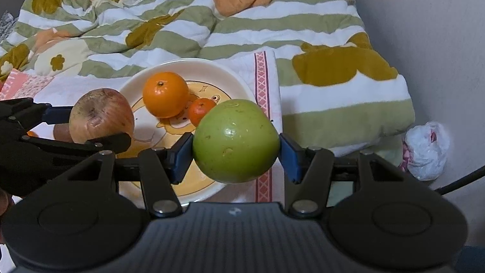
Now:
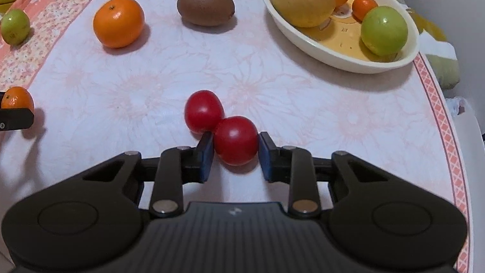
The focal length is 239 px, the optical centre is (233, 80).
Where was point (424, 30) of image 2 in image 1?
[357, 73]
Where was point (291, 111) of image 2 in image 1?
hidden
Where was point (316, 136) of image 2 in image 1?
hidden
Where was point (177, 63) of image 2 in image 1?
hidden
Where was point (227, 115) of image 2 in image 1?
hidden
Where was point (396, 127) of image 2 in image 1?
hidden
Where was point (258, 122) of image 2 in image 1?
hidden
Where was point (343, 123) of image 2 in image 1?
hidden
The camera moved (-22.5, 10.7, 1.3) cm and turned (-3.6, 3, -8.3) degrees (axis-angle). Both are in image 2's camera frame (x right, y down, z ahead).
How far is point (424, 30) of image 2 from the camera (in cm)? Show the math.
Same point in image 1: (357, 73)
Lens distortion: too large to triangulate
Estimated depth ≈ 41.6 cm
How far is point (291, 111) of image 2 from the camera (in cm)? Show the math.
Same point in image 1: hidden, so can't triangulate
Estimated depth ≈ 19.6 cm
